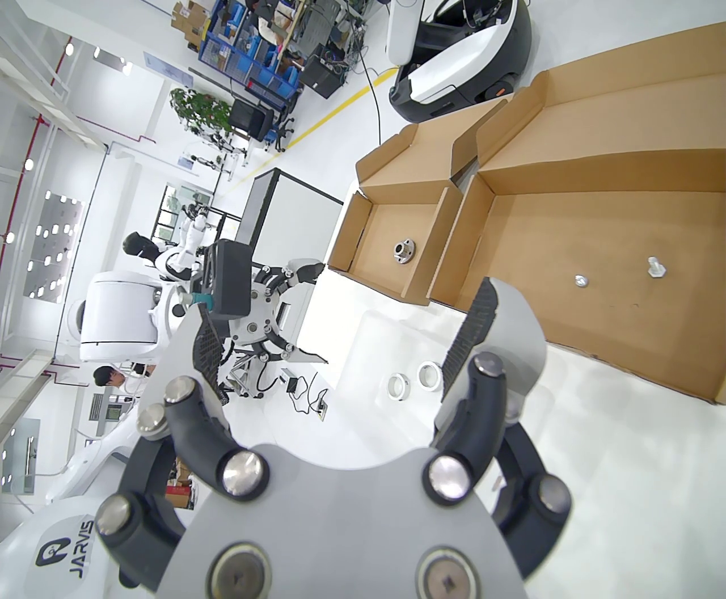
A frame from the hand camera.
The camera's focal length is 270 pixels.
I'm trying to figure out if the surface at (583, 372) or the surface at (103, 59) is closer to the camera. Which?
(a) the surface at (583, 372)
(b) the surface at (103, 59)
Answer:
a
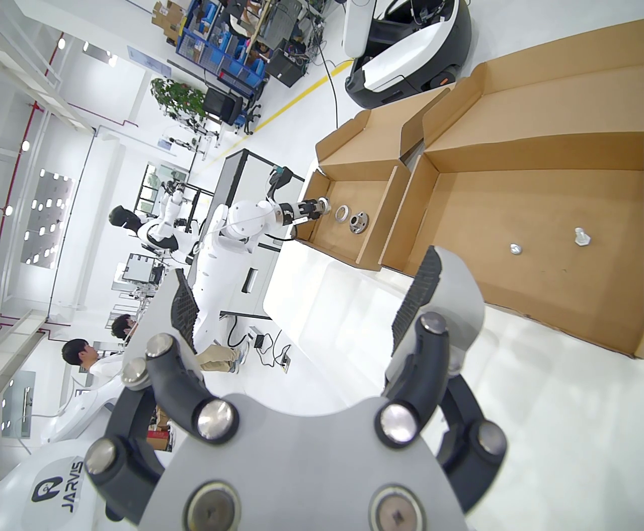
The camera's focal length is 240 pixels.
I'm trying to figure out if the surface at (388, 25) or the surface at (300, 141) is closer to the camera. Which?
(a) the surface at (300, 141)
(b) the surface at (388, 25)
Answer:
b
